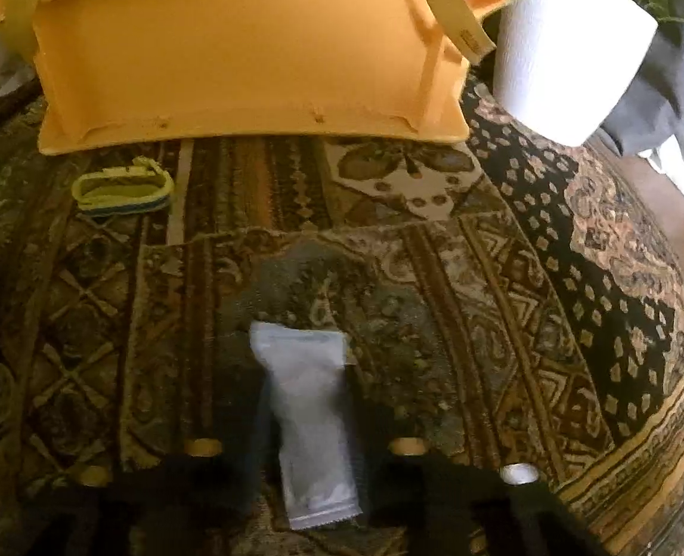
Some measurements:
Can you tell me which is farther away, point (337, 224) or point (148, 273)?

Point (337, 224).

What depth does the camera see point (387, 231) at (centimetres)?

About 18.1 cm.

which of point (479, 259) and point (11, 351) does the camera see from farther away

Point (479, 259).

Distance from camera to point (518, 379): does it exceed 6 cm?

Yes.

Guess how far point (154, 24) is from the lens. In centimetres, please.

About 14.0 cm.

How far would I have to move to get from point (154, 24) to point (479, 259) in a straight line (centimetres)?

About 21.0 cm.

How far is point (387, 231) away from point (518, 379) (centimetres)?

About 9.4 cm.

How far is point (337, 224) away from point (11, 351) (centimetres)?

About 17.1 cm.

